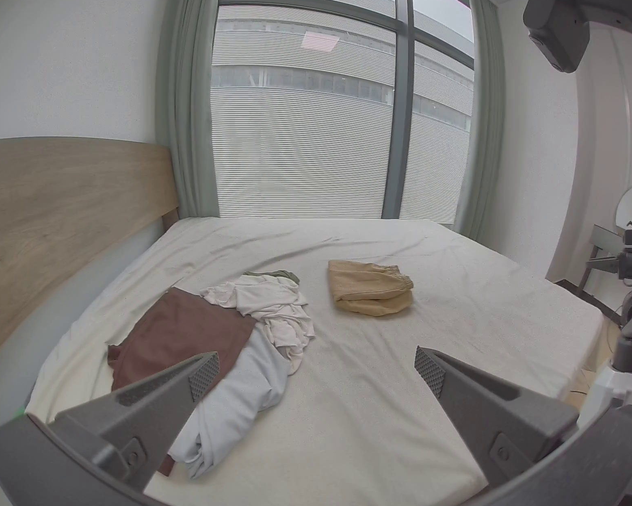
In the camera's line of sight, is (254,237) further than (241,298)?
Yes

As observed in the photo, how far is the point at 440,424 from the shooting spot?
267 mm

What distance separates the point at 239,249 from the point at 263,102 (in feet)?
3.390

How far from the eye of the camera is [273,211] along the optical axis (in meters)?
1.465

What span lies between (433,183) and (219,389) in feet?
6.348

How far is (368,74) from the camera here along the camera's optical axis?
1243 mm

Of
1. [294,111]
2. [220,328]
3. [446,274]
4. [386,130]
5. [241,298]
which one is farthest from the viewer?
[386,130]

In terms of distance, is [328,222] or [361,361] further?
[328,222]

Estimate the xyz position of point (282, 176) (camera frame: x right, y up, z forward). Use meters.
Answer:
(-0.234, 0.532, 1.392)

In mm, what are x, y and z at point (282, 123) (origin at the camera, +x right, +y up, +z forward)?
(-220, 870, 1260)

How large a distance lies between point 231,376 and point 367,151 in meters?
1.630

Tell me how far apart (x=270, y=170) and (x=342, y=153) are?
0.539 m

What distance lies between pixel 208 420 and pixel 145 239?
971mm

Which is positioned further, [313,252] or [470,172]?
[470,172]

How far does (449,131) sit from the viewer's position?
144.5cm

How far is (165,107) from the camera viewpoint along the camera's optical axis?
912 millimetres

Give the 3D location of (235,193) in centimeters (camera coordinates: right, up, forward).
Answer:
(-55.0, 40.9, 135.4)

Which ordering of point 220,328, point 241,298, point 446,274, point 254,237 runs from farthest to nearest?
point 254,237
point 446,274
point 241,298
point 220,328

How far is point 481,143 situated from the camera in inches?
56.97

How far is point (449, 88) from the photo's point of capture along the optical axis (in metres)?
1.294

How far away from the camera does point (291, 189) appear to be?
1443mm

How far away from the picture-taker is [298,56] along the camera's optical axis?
1.092 m

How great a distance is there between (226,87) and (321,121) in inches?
27.01
